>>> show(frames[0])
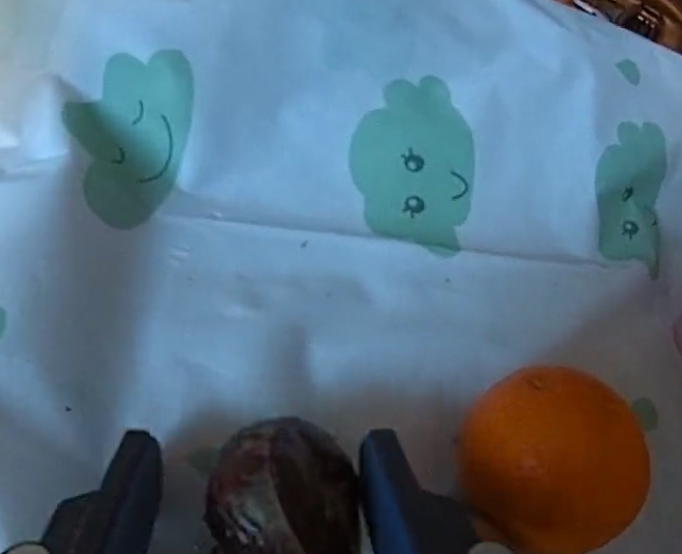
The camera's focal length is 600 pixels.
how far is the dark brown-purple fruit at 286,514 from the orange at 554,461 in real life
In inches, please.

The actual distance between the orange at 554,461 and the dark brown-purple fruit at 286,514 is close to 2.3in.

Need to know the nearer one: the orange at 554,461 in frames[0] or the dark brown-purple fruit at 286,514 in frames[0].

Comparing how far the orange at 554,461 in frames[0] and the dark brown-purple fruit at 286,514 in frames[0] are from the camera, the nearer is the dark brown-purple fruit.

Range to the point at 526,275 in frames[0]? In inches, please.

In camera coordinates, the point at 526,275 in frames[0] has a depth of 7.4in.

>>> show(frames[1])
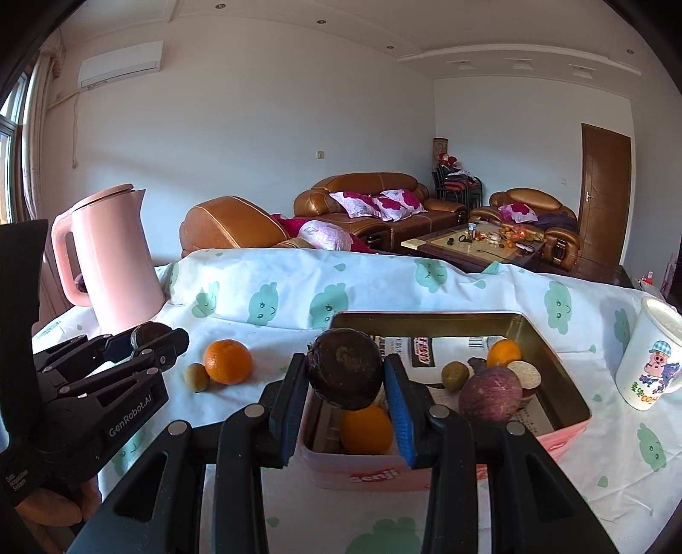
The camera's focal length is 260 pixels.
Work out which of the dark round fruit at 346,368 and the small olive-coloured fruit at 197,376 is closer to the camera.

Comparing the dark round fruit at 346,368 and the small olive-coloured fruit at 197,376, the smaller distance from the camera belongs to the dark round fruit.

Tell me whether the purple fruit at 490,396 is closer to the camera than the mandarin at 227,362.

Yes.

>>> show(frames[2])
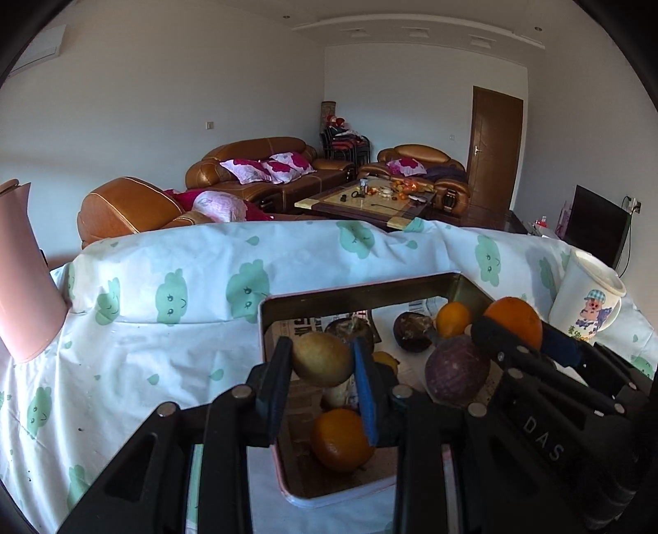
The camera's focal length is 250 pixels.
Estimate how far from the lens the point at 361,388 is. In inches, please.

From the lens, the point at 361,388 is about 3.5in away.

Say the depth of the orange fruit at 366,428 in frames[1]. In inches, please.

The orange fruit at 366,428 in frames[1] sits 5.8in from the camera.

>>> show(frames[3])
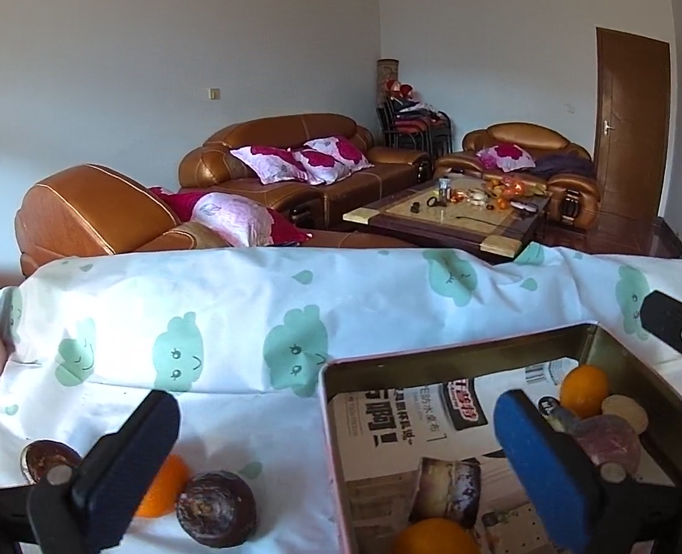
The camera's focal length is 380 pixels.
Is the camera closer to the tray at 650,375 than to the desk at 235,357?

Yes.

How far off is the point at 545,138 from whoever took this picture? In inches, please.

The point at 545,138 is at a depth of 127.8in.

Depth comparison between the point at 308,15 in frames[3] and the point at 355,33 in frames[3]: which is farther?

Of the point at 308,15 in frames[3] and the point at 355,33 in frames[3], the one with the larger depth is the point at 355,33 in frames[3].

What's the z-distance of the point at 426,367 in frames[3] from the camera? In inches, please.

The image puts the point at 426,367 in frames[3] at a depth of 8.6in.

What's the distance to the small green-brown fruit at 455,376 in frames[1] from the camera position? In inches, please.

The estimated depth of the small green-brown fruit at 455,376 in frames[1] from the camera is 7.7in.

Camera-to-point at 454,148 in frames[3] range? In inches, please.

The distance between the camera and the point at 454,148 in frames[3] comes out to 163.0in.

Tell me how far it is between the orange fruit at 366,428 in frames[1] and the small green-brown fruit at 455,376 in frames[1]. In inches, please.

The direct distance between the orange fruit at 366,428 in frames[1] and the small green-brown fruit at 455,376 in frames[1] works out to 3.6in.

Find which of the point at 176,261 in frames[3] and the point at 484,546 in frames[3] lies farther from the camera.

Of the point at 176,261 in frames[3] and the point at 484,546 in frames[3], the one farther from the camera is the point at 176,261 in frames[3].

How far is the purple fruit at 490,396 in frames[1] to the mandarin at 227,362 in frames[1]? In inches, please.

The distance of the purple fruit at 490,396 in frames[1] from the mandarin at 227,362 in frames[1] is about 8.2in.

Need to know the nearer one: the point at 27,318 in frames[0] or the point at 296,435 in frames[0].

Of the point at 27,318 in frames[0] and the point at 296,435 in frames[0], nearest the camera position is the point at 296,435 in frames[0].

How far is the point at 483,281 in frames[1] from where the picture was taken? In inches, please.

From where the picture was taken, the point at 483,281 in frames[1] is about 10.6in away.

